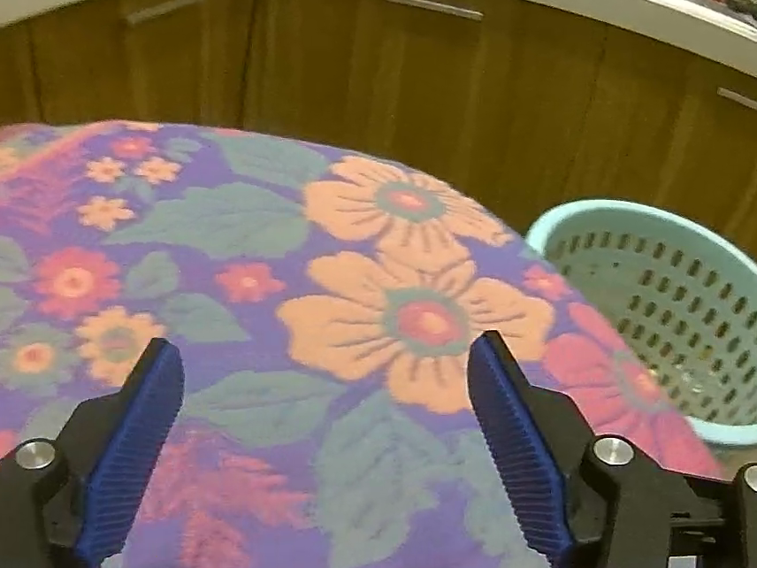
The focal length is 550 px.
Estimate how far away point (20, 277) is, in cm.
24.4
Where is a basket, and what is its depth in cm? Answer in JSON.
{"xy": [722, 340], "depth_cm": 40.6}
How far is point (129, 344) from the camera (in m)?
0.220
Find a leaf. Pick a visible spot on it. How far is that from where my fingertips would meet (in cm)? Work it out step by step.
Where the fingertips would meet: at (324, 349), depth ≈ 13.1 cm
Leaf: at (236, 219), depth ≈ 29.5 cm
Ahead = object depth - fingertip depth = 29.5 - 13.1 = 16.4 cm
Right of the fingertips ≈ -4.8 cm
Down from the fingertips ≈ -2.8 cm
Straight-line distance = √(ahead² + right² + down²) = √(16.4² + (-4.8)² + (-2.8)²) = 17.3 cm
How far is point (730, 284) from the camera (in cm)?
40.7
